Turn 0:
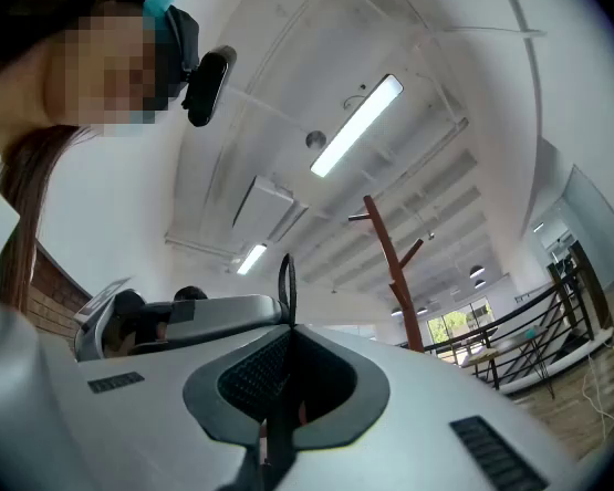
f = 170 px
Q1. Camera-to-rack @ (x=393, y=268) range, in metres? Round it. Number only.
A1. 0.4

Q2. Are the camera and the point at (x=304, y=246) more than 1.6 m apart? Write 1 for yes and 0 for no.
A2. 1

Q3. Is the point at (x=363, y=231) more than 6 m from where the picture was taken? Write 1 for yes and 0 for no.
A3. 0

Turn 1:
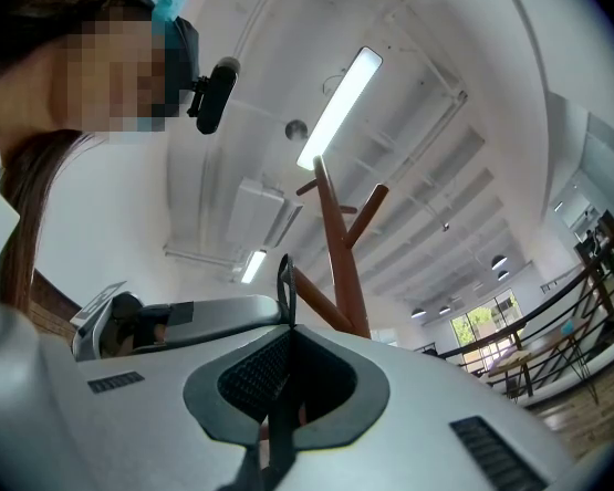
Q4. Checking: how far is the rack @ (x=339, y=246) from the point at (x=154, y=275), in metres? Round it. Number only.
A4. 2.8

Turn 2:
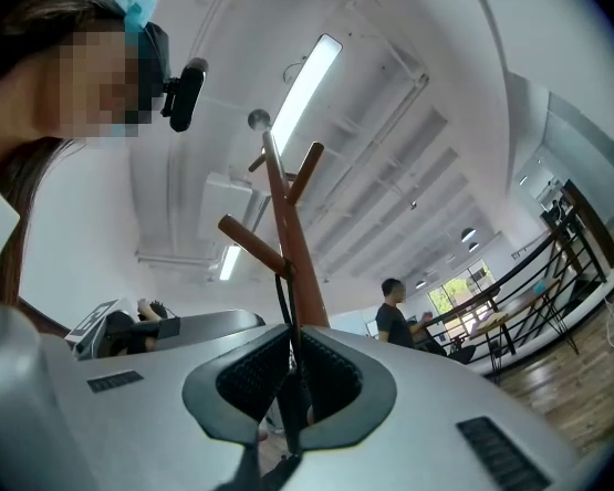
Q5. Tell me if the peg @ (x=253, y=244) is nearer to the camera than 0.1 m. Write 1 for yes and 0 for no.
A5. 0

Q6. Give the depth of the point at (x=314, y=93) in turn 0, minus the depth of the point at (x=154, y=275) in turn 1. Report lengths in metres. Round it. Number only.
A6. -0.5

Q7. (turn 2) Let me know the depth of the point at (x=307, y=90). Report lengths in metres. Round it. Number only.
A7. 1.1

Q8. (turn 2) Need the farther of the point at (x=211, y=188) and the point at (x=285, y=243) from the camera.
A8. point at (x=211, y=188)

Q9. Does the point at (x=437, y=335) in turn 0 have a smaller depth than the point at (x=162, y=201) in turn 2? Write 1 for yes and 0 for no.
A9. 0

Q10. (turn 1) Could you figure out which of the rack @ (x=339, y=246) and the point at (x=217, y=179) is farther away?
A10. point at (x=217, y=179)

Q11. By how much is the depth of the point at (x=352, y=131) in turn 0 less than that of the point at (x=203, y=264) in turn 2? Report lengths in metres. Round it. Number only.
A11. 1.2

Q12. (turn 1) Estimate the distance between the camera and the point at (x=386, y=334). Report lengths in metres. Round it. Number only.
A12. 4.3

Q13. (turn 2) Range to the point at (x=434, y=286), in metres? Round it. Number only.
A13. 4.8

